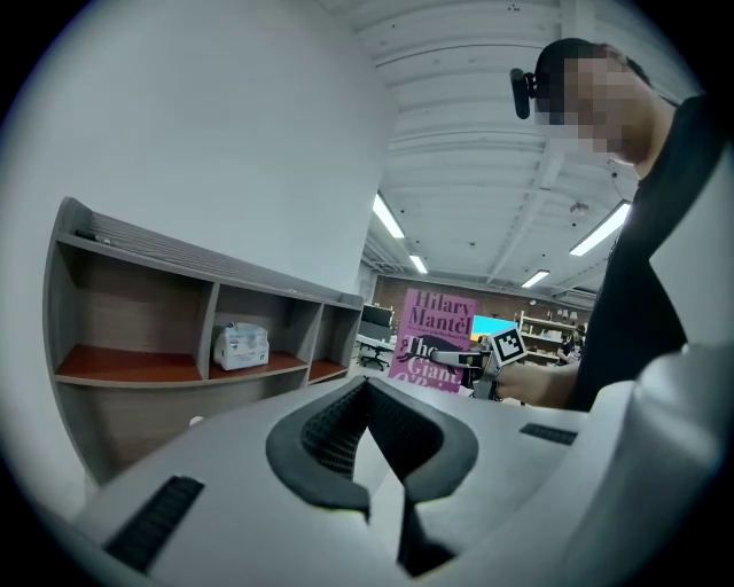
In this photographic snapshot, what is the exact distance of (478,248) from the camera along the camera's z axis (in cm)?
297.3

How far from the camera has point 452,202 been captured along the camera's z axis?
2.030m

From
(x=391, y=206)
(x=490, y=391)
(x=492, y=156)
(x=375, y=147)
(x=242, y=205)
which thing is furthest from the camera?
(x=391, y=206)

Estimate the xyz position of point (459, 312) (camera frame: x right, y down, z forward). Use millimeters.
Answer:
(208, 42, 362)

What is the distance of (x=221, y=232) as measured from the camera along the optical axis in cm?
34.3

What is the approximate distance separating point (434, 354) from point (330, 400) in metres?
0.328

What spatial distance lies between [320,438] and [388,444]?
4.2 centimetres

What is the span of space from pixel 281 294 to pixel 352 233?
0.536 m

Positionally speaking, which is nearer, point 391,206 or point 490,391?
point 490,391

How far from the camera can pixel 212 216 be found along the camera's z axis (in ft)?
1.029

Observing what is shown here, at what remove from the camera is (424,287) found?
4577 mm

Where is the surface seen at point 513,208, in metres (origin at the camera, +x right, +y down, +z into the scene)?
(1.870, -1.097, 1.694)

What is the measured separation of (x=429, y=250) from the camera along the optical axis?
12.082ft

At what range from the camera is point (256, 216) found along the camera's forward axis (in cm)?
41.3

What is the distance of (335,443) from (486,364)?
0.330m

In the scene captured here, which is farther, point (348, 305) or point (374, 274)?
point (374, 274)

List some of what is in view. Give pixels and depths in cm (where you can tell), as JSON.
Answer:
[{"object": "book", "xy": [434, 338], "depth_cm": 36.4}, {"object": "shelf", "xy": [138, 299]}]

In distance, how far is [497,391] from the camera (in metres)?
0.283
